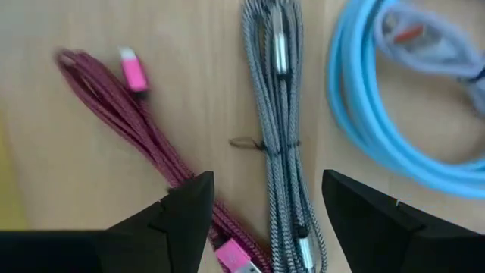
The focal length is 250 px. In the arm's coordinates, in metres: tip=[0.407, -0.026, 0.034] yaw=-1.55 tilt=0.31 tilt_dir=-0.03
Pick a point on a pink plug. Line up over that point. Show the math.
Pink plug: at (130, 61)
Going straight down, the gripper lands at: (260, 166)
Gap right in the image ~ -0.071 m
Gap up in the image ~ 0.057 m
Image right, in the arm's axes = (cos(yaw), sin(yaw)) = (cos(-1.55), sin(-1.55)) = (0.021, -1.000)
Image up, in the arm's axes = (-sin(yaw), cos(yaw)) = (1.000, 0.021)
Move = gap right * image right + gap up * image up = -0.071 * (0.021, -1.000) + 0.057 * (1.000, 0.021) = (0.056, 0.072) m
Target = tip + move = (0.407, -0.026) + (0.056, 0.072) = (0.463, 0.046) m
Distance to move = sqrt(0.056**2 + 0.072**2) = 0.091 m
Already lined up (within 0.02 m)? 0.091 >= 0.02, so no
